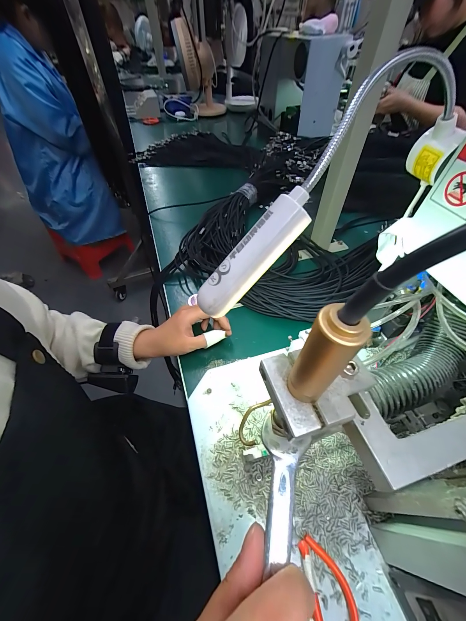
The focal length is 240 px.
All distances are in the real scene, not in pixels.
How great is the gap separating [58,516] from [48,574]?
0.036 meters

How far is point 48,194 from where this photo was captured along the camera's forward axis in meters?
1.262

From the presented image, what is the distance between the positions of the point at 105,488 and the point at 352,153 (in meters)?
0.548

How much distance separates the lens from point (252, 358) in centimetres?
35.3

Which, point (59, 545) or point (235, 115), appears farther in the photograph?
point (235, 115)

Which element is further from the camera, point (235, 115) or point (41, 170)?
point (235, 115)

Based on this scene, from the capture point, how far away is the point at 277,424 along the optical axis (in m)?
0.163

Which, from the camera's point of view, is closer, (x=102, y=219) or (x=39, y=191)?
(x=39, y=191)

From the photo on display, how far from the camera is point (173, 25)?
43.74 inches

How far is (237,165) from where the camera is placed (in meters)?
0.856

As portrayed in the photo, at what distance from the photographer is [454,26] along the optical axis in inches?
31.45

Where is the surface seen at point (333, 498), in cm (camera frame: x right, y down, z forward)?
(10.5, 19.7, 25.3)

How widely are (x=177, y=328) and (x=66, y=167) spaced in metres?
1.383

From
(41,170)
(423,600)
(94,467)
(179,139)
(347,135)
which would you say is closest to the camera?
(423,600)

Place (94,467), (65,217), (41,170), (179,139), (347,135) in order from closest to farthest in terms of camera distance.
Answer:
(94,467) → (347,135) → (179,139) → (41,170) → (65,217)

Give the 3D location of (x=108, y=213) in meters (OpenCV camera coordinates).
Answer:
(-0.759, -0.591, 1.471)

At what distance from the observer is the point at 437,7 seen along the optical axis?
0.799 m

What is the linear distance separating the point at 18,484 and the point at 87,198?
1562 mm

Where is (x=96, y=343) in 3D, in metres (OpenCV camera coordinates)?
(-0.200, 0.048, 0.354)

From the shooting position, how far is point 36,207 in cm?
136.8

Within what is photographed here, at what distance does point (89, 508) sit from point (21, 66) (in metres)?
1.498

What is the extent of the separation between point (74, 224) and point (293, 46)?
1329mm

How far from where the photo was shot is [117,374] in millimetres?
365
